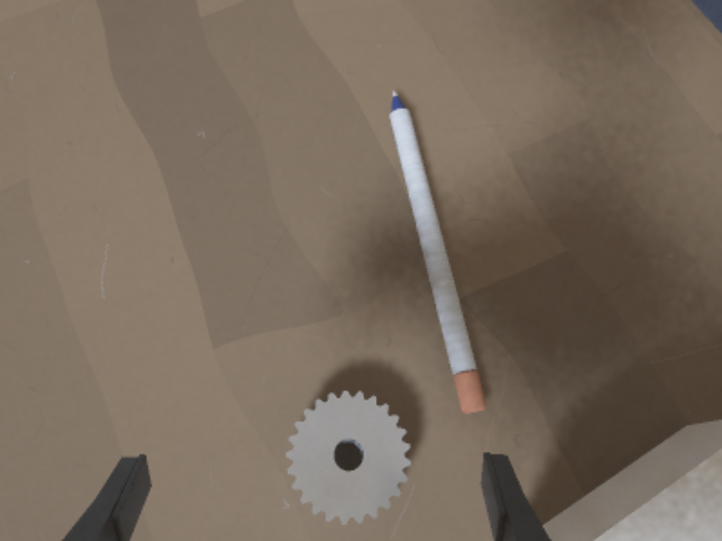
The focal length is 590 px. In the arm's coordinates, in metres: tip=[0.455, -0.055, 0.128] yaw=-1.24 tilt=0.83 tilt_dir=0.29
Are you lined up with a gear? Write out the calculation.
Gear: pixel (348, 485)
Spot straight below the gripper: (323, 474)
Gap right in the picture ≈ 0.008 m
Gap up in the picture ≈ -0.004 m
Picture right, in the arm's axes = (cos(yaw), sin(yaw)) = (cos(-1.24), sin(-1.24)) = (0.325, -0.946)
Picture up, in the arm's axes = (-sin(yaw), cos(yaw)) = (0.946, 0.325)
Move = gap right × picture right + gap up × picture up = 0.008 × (0.325, -0.946) + (-0.004) × (0.946, 0.325) = (-0.001, -0.009) m
New position = tip + move = (0.455, -0.055) + (-0.001, -0.009) = (0.454, -0.064) m
Length of the move = √((-0.001)² + (-0.009)²) = 0.009 m
Lined up (within 0.02 m)? 0.009 < 0.02, so yes
